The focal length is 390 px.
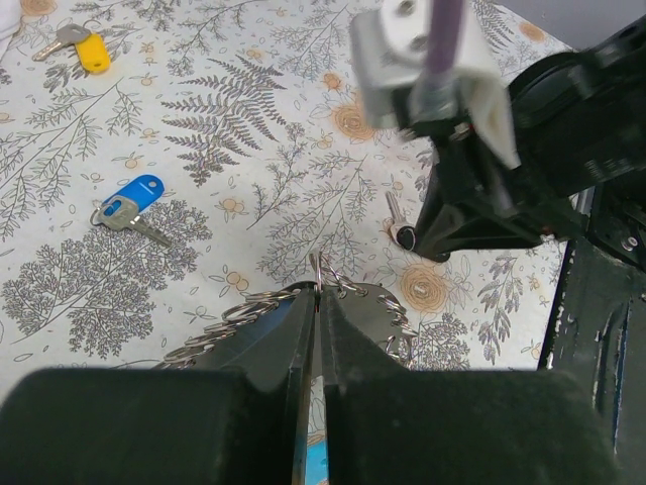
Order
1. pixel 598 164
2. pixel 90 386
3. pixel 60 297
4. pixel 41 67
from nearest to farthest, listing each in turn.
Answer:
pixel 90 386 < pixel 598 164 < pixel 60 297 < pixel 41 67

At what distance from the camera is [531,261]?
0.350 meters

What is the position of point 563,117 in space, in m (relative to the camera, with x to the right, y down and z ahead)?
(0.103, -0.056, 0.167)

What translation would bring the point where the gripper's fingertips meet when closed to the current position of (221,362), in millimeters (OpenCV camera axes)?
(-61, 52, 94)

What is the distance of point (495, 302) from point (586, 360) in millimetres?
87

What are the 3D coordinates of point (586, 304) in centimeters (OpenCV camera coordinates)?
(23.0, 5.0, 34.1)

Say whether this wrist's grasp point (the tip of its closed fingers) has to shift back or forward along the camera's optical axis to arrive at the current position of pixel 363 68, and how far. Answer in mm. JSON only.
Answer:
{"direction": "back", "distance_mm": 20}

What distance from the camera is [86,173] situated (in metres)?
0.280

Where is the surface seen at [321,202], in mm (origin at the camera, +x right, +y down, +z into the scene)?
(-3, -37, 321)

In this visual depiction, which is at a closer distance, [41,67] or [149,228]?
[149,228]

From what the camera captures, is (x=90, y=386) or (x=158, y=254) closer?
(x=90, y=386)

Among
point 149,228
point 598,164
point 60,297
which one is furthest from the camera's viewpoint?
point 149,228

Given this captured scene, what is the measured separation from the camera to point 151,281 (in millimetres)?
257

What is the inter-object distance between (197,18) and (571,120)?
0.361 m

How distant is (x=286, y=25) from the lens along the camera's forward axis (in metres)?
0.413

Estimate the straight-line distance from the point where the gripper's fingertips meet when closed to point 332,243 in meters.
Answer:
0.158

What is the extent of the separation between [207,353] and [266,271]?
0.228 feet

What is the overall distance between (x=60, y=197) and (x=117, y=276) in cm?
7.2

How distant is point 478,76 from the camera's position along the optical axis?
127 mm

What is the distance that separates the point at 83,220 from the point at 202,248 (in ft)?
0.264

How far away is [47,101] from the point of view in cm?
29.8

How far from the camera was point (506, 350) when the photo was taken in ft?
0.989

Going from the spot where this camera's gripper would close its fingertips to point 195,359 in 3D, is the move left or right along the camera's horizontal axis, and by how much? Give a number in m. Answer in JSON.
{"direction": "left", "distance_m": 0.076}

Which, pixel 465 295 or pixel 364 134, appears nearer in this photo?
pixel 465 295

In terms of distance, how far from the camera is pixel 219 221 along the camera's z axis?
0.289 metres

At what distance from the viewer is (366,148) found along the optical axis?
36.2cm

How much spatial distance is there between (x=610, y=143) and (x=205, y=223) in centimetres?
24.2
